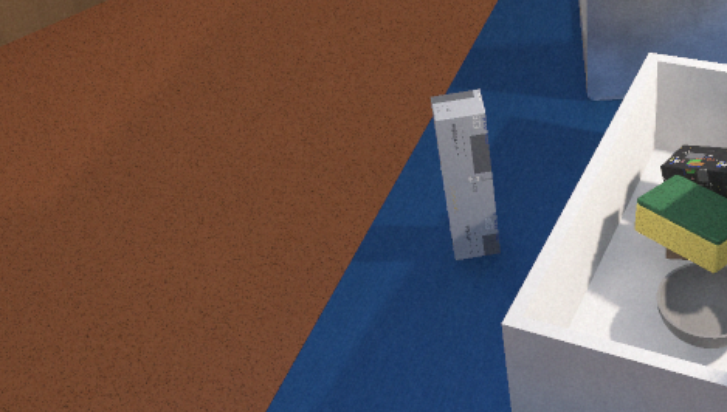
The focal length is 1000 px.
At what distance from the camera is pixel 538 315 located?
32.44 inches

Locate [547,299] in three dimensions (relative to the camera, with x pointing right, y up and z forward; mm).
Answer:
(156, -80, 839)

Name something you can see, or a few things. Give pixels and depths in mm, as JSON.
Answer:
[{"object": "box", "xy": [467, 172], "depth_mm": 939}, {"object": "bowl", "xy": [709, 305], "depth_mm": 903}]

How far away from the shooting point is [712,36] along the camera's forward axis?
1.068m

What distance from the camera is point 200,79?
2.937 m

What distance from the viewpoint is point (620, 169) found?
3.180 feet

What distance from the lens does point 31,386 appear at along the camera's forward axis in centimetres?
215.0

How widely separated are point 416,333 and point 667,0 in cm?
44.2

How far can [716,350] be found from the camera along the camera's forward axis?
34.22 inches

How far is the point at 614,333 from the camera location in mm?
904

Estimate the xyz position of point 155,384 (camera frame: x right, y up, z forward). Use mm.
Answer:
(-419, -364, 2092)

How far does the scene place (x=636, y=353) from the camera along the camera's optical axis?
2.421 ft
